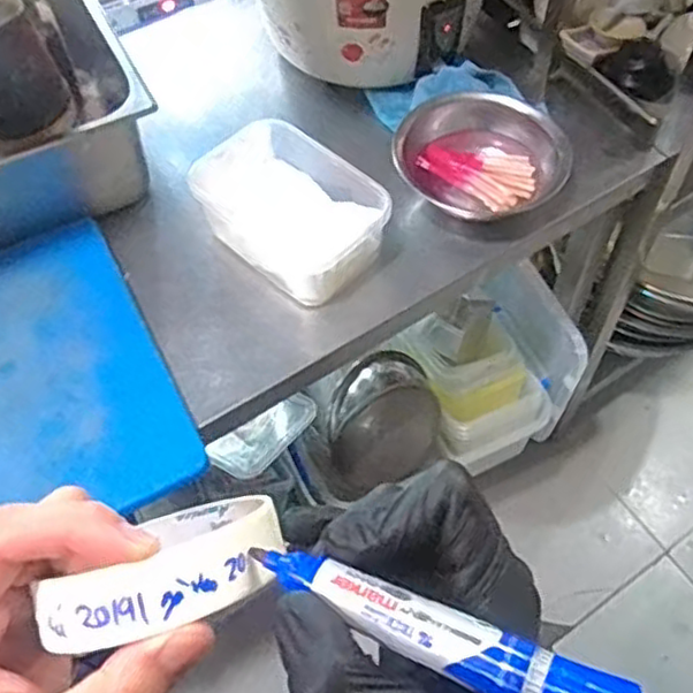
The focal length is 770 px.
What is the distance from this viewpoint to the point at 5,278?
830mm

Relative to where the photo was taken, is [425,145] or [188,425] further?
[425,145]

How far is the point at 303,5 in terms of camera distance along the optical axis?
93.4 cm

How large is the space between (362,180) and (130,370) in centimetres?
31.0

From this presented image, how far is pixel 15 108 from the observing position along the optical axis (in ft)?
2.596

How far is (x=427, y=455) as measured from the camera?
1.186 m

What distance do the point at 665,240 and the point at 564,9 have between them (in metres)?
0.517

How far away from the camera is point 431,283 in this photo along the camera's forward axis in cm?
85.1

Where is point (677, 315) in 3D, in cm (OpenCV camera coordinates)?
(57.0, -5.2, 130.5)

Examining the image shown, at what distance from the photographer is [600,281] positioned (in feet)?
3.797

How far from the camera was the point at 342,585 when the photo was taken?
24.5cm

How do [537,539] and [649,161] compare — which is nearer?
[649,161]

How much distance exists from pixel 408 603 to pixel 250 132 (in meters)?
0.703

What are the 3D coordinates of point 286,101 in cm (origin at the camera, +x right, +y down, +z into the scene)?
(-8.2, -33.1, 103.6)

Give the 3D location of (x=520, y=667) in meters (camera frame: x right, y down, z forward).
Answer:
(0.050, 0.091, 0.222)

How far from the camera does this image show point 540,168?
2.815 ft

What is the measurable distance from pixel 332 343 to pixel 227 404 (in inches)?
5.01

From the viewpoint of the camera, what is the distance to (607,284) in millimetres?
1156

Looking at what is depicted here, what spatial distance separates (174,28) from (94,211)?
41.7 centimetres

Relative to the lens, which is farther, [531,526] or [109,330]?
[531,526]

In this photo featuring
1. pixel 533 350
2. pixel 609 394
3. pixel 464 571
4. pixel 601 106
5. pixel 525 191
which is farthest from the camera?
pixel 609 394

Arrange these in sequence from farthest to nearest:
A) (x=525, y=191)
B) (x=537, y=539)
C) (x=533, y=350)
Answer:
(x=537, y=539)
(x=533, y=350)
(x=525, y=191)

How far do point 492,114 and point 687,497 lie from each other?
3.389ft
